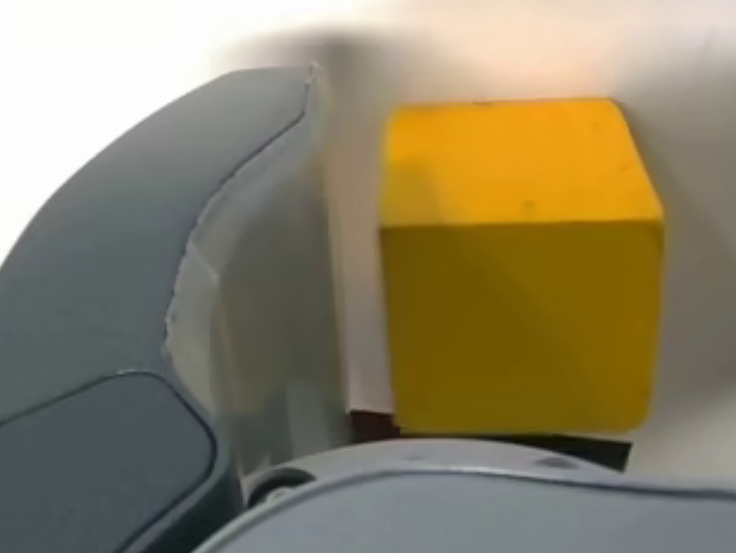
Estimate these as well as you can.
What depth would a depth sensor at the camera report for the spot at pixel (246, 13) in m? Format: JSON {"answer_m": 0.156}
between the spot at pixel (27, 485) and the spot at pixel (396, 22) which is further from camera
Format: JSON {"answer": "spot at pixel (396, 22)"}
Relative to the camera, is the spot at pixel (41, 303) nearer than the spot at pixel (472, 163)? Format: JSON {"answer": true}
camera to the spot at pixel (699, 249) distance pls
(Unit: m) Format: JSON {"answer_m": 0.179}
What distance is the spot at pixel (441, 32) from the camera at in m? Format: JSON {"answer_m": 0.156}
How much distance lies between the spot at pixel (441, 32) and the spot at pixel (41, 303), point to point in m? Format: JSON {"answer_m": 0.096}
